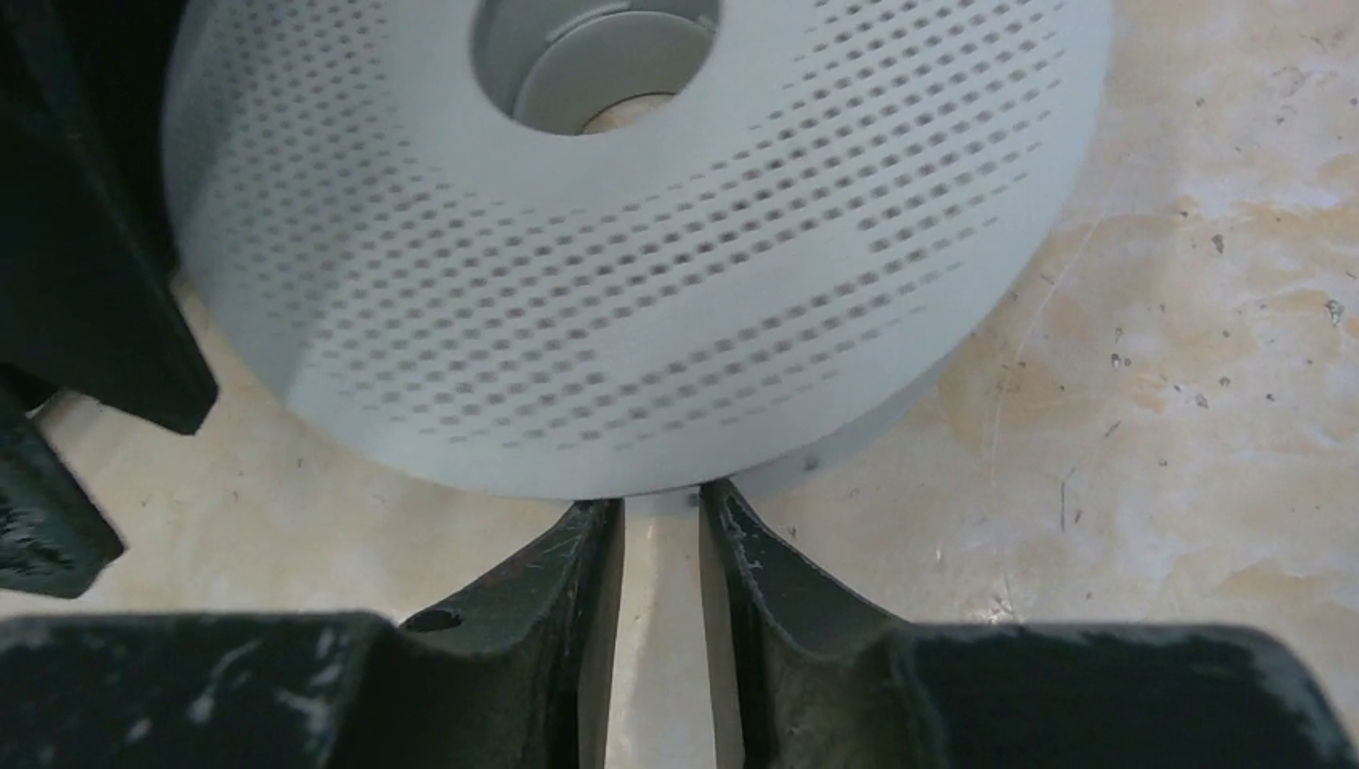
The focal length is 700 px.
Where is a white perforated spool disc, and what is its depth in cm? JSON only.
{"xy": [568, 316], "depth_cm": 12.7}
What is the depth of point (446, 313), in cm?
13.2
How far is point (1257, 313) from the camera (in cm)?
17.2
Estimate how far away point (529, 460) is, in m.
0.124
